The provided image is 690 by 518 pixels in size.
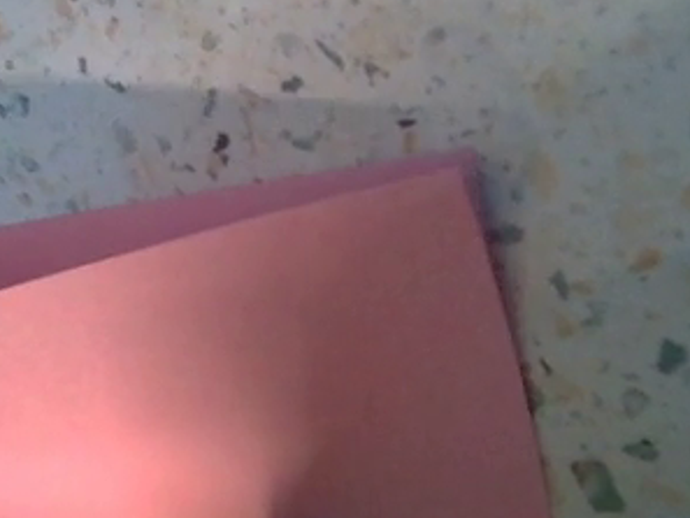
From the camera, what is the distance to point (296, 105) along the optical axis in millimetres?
81

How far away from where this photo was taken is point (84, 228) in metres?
0.099

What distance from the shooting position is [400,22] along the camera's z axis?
0.073m

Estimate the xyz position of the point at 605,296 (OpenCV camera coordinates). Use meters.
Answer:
(0.019, 0.003, 0.069)

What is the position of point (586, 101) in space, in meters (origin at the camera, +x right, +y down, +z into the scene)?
(0.017, -0.011, 0.066)

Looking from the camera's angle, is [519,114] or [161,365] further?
[161,365]

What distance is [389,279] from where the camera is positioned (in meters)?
0.076

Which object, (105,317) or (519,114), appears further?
(105,317)

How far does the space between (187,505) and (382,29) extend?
0.053 meters

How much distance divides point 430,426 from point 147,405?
0.102ft

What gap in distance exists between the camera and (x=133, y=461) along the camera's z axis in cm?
9.6

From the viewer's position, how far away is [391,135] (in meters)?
0.076

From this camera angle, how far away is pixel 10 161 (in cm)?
10.7

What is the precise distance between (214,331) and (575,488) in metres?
0.035

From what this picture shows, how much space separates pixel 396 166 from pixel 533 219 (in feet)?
0.041

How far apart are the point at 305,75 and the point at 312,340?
0.023m

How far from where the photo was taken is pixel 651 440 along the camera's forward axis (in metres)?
0.070

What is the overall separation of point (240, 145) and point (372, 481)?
0.033 m

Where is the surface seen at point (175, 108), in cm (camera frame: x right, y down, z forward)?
(-1.7, -1.5, 8.9)

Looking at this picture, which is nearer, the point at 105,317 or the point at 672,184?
the point at 672,184

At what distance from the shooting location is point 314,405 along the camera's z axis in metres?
0.083
